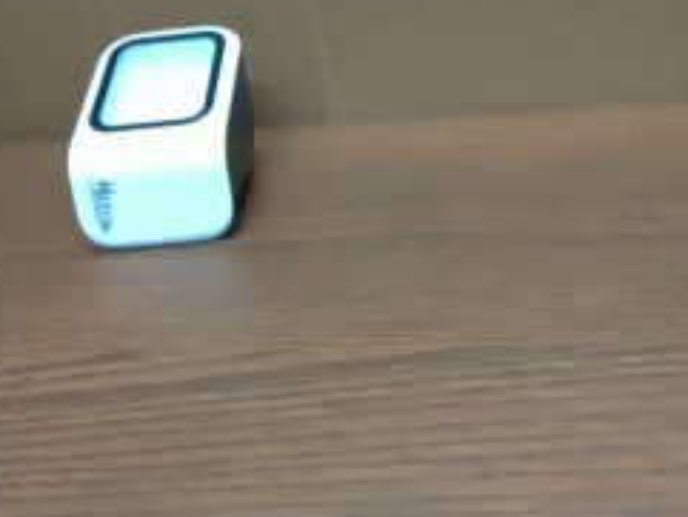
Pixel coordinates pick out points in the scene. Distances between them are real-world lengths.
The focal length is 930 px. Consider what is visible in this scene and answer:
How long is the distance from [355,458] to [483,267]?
0.140m

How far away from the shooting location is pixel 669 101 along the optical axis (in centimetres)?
60.0

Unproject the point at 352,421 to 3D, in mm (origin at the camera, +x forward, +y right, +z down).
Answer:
(389, 5, 65)

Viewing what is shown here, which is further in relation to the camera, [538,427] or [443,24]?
[443,24]

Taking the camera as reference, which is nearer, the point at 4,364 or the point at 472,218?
the point at 4,364

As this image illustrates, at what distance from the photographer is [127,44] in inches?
22.84

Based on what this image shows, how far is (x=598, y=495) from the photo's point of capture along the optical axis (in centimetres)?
33.2

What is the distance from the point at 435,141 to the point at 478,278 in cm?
16.7

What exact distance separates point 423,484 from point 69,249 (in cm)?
29.0

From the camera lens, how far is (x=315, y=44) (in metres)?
0.633

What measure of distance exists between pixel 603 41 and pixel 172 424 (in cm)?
36.9

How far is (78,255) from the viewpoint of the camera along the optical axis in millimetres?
545

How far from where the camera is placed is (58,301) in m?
0.508

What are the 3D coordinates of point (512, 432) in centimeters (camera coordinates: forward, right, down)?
(36.6, 6.6, 6.7)

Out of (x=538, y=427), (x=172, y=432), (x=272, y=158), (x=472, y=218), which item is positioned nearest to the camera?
(x=538, y=427)

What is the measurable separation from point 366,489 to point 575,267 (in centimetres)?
16.6

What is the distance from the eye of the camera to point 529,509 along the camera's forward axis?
33.3cm

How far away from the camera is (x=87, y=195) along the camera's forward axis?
0.531 metres

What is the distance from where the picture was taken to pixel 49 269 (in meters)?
0.537

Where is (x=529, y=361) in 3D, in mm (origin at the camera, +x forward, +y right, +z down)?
(401, 81, 44)

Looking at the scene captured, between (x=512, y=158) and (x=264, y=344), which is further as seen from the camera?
(x=512, y=158)

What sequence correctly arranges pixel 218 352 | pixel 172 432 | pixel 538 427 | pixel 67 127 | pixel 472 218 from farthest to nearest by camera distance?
pixel 67 127 > pixel 472 218 > pixel 218 352 > pixel 172 432 > pixel 538 427

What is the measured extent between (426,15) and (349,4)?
53 millimetres
